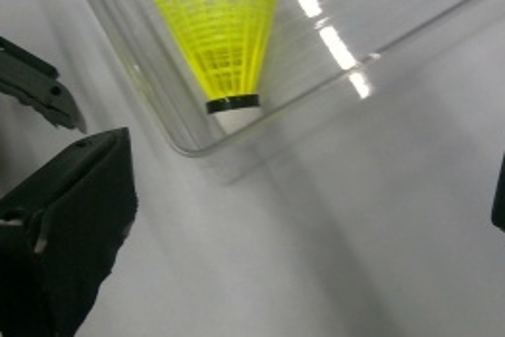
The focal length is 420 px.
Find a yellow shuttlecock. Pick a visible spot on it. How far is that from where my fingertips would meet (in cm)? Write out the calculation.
Where the fingertips would meet: pixel (304, 151), depth ≈ 11.2 cm
Yellow shuttlecock: pixel (220, 31), depth ≈ 19.1 cm
Ahead = object depth − fingertip depth = 19.1 − 11.2 = 7.9 cm
Right of the fingertips ≈ -3.2 cm
Down from the fingertips ≈ -5.0 cm
Straight-line distance = √(ahead² + right² + down²) = √(7.9² + (-3.2)² + (-5.0)²) = 9.9 cm
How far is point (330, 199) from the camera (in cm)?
21.4
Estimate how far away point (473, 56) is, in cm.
23.3
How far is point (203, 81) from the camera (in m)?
0.20
